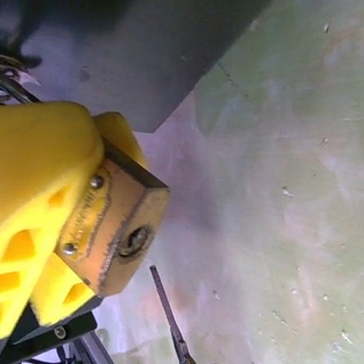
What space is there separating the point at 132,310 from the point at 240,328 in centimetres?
16.9

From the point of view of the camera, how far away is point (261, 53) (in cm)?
18.0

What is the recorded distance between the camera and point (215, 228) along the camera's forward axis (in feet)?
0.705

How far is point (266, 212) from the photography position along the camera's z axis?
17.4 centimetres

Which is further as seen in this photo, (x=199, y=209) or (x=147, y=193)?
(x=199, y=209)

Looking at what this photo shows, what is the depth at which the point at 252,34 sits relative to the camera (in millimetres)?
186

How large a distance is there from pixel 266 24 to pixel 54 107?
0.357ft

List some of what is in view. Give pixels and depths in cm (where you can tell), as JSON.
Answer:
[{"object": "small brass padlock", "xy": [110, 228], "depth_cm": 9.7}, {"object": "thin dark key", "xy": [171, 318]}]

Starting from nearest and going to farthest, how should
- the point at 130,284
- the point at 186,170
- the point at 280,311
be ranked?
the point at 280,311
the point at 186,170
the point at 130,284

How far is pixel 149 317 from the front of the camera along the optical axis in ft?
0.997

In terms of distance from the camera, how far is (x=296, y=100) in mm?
158

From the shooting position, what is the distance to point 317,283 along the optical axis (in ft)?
0.475

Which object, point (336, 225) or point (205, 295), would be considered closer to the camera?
point (336, 225)

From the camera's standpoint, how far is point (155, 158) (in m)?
0.294

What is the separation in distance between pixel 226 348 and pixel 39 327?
100 mm

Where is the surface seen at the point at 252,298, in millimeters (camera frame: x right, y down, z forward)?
(29, 49, 182)

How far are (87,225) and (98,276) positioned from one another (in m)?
0.012

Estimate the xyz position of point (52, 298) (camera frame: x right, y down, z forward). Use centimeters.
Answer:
(-3.6, 3.3, 12.3)
